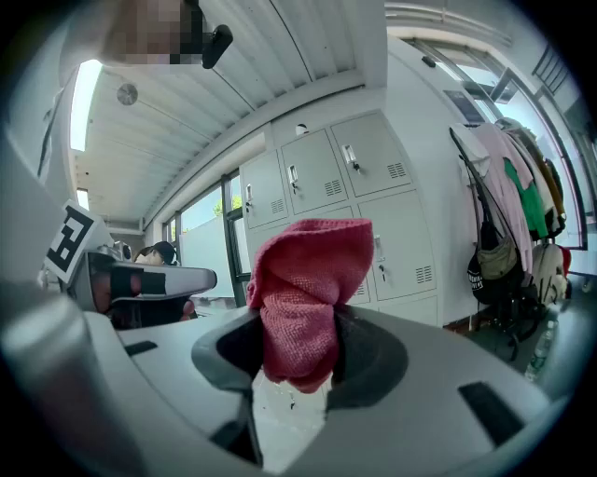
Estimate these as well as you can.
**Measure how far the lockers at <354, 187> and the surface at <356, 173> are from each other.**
0.2 ft.

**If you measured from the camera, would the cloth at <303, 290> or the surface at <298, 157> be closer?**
The cloth at <303, 290>.

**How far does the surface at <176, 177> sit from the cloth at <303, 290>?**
10.8 ft.

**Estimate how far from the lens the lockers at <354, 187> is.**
1.9 ft.

